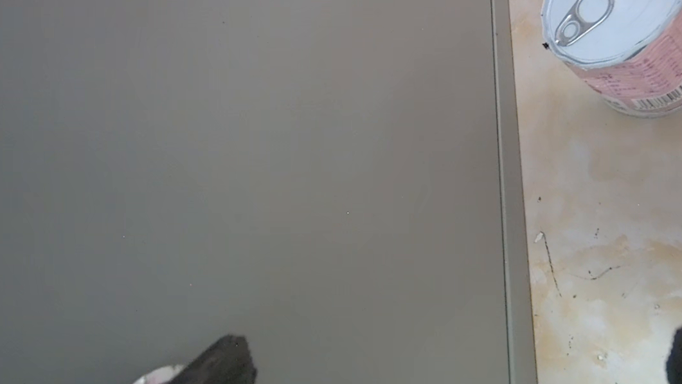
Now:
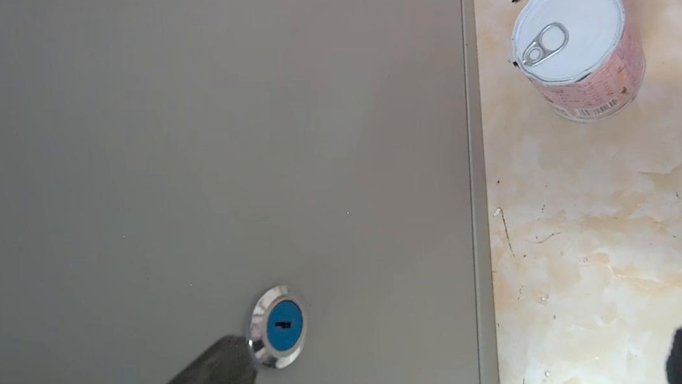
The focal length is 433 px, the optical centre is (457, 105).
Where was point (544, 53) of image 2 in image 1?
[581, 27]
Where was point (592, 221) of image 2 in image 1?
[665, 251]
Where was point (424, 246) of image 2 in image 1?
[430, 287]
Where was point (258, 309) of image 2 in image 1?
out of view
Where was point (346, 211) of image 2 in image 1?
[303, 248]
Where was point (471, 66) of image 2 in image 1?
[504, 58]
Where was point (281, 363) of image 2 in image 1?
out of view
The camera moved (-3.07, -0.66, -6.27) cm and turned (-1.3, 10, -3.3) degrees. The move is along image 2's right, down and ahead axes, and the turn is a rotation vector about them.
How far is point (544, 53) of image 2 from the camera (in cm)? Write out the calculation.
Match in image 1: (581, 27)
Lens distortion: small
With the camera's turn undone = (581, 27) rotated by (1.3, -10, 3.3) degrees = (507, 25)
Disparity in x = 507 − 544 = -37 px
Pixels from centre = 507 − 457 = 50 px
Depth = (focal length × move right − pixels from centre × move ahead) ÷ disparity = (433 × (-3.07) − 50 × (-6.27)) ÷ (-37) = (-1329.31 − (-313.5)) ÷ (-37) = -1015.81 ÷ (-37) = 27.5 cm
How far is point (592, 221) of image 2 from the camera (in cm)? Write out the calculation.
Match in image 1: (665, 251)
Lens distortion: small, but non-square pixels can throw off triangulation
Depth by eye ≈ 28.3 cm
